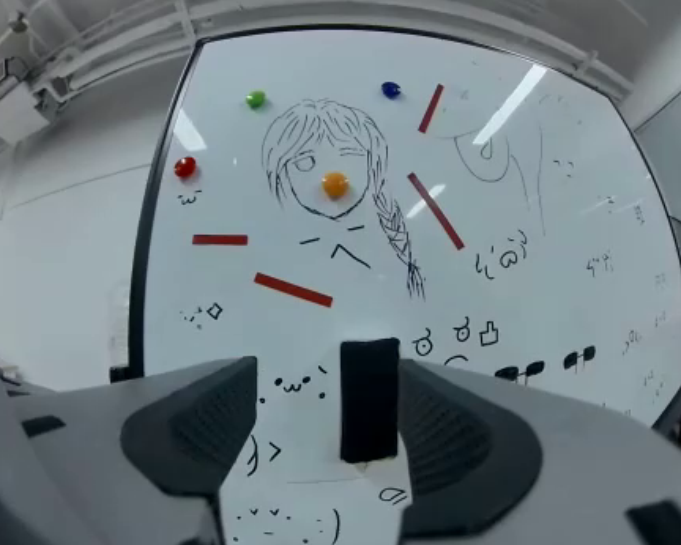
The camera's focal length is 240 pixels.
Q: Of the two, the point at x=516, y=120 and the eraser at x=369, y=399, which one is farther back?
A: The point at x=516, y=120.
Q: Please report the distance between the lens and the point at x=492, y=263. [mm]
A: Around 257 millimetres.
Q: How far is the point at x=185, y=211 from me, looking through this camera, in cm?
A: Around 23.6 centimetres.
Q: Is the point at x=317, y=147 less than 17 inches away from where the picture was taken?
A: Yes.
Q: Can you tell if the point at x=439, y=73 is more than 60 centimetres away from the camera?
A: No.
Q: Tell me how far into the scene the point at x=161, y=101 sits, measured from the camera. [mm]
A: Around 1264 millimetres.
